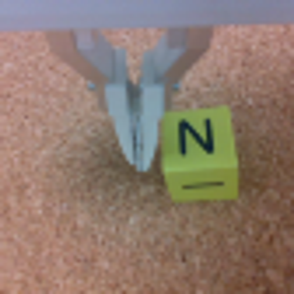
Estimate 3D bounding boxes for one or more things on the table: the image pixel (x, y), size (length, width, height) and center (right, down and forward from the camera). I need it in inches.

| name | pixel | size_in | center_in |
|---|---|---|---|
| yellow cube | [197, 148] | [1.4, 1.4, 1.4] | [1.1, 0.2, 7.4] |

